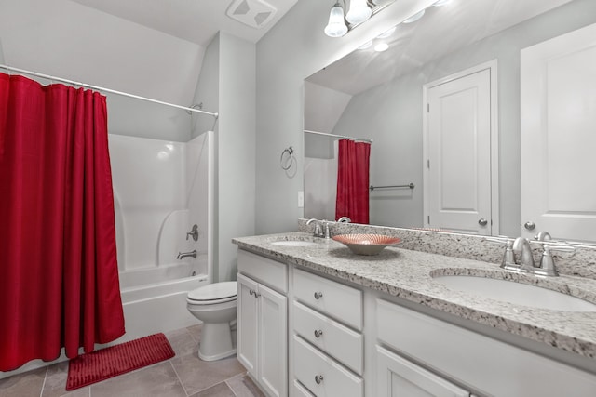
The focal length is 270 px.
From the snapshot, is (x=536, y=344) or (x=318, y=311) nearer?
(x=536, y=344)

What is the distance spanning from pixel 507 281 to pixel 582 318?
33cm

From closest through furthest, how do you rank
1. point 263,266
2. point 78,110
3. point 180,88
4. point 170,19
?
point 263,266 → point 78,110 → point 170,19 → point 180,88

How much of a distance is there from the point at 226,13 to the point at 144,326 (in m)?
2.67

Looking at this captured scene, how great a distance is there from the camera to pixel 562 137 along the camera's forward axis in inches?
36.0

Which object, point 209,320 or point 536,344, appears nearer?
point 536,344

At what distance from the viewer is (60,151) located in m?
1.76

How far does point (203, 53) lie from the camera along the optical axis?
9.29 feet

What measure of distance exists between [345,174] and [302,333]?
101cm

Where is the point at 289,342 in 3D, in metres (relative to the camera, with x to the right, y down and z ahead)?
(-0.04, 0.68, 1.27)

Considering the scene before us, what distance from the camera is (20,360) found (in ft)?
5.35

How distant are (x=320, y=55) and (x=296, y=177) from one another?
917 mm

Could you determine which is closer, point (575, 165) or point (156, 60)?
point (575, 165)

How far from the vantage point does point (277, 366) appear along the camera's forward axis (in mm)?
1331

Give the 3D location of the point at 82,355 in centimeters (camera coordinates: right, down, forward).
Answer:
(-153, 112, 192)

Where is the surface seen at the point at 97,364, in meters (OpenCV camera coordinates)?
(-1.35, 1.12, 1.82)

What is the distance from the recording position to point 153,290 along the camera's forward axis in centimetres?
223

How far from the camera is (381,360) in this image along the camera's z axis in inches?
33.8

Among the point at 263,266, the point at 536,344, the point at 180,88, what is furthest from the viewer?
the point at 180,88

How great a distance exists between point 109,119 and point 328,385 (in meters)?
3.13

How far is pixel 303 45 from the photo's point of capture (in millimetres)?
2125

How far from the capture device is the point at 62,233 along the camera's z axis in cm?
177

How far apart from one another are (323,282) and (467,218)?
693mm
